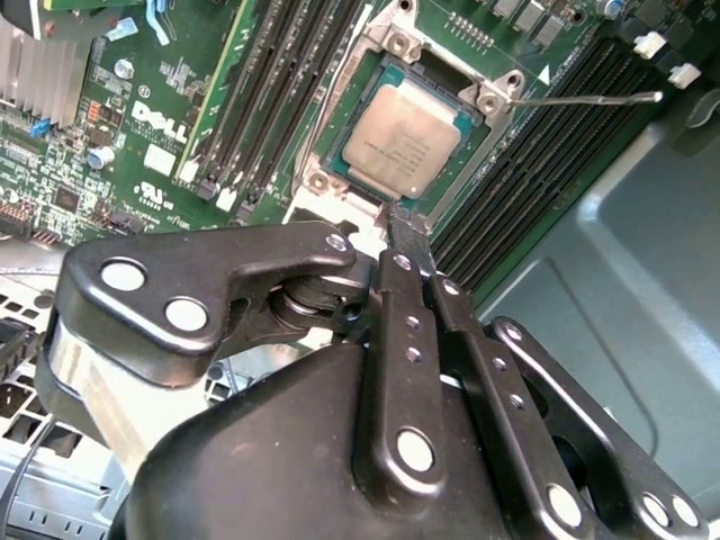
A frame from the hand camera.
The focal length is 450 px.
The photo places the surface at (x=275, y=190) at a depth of 222 mm.
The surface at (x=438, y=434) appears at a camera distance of 68 mm.
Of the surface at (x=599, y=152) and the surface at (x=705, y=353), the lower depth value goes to the surface at (x=705, y=353).
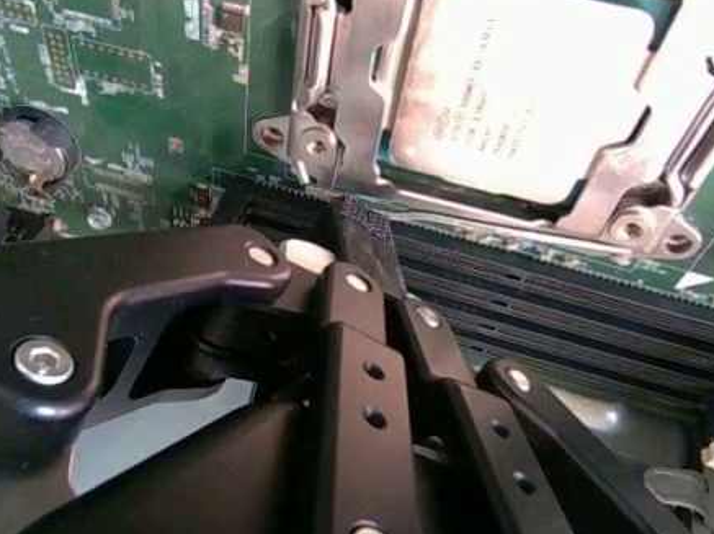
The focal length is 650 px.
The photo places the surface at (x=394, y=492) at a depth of 72 mm.
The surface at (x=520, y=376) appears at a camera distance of 124 mm.
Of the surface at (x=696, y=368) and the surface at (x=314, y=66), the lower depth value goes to the surface at (x=314, y=66).
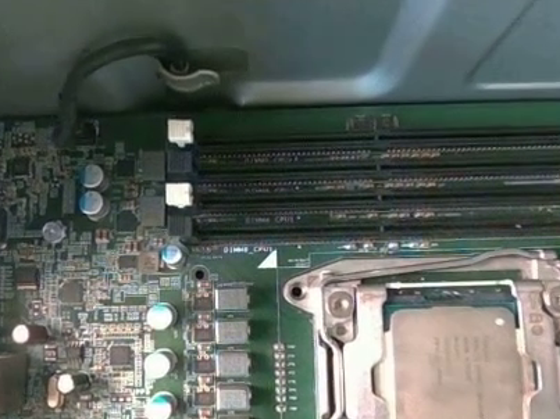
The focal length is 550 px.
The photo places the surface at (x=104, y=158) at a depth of 187 mm.
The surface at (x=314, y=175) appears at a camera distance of 185 mm.
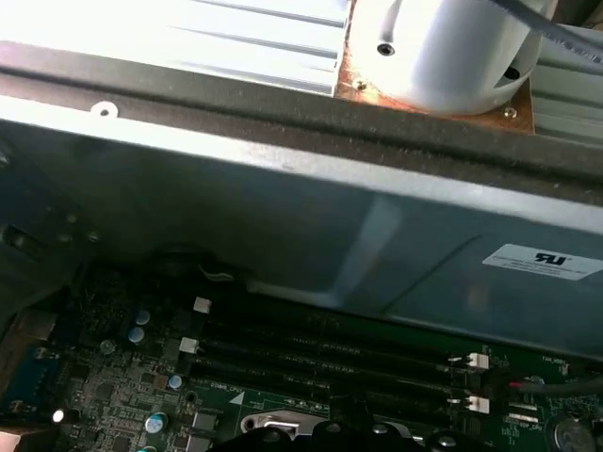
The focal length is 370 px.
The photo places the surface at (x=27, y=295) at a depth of 147 mm.
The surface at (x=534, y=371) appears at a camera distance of 201 mm.
